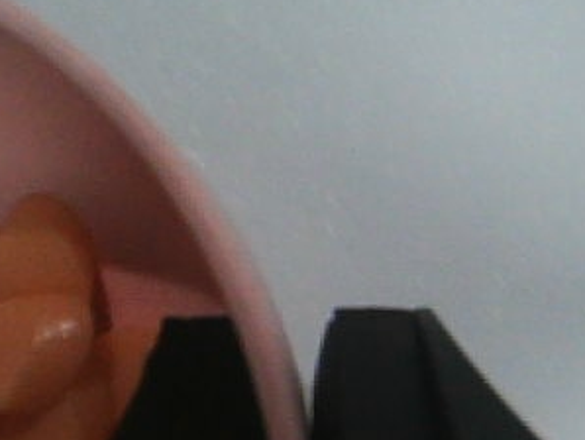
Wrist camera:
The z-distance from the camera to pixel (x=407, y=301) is 18.8cm.
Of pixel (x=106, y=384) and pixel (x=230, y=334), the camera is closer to pixel (x=230, y=334).
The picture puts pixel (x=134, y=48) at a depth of 19.8cm.
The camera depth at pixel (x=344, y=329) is 11.2cm.
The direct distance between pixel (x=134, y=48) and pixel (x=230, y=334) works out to 10.3cm.
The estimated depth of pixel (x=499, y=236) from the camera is 18.7cm.
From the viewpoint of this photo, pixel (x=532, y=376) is 18.4cm away.
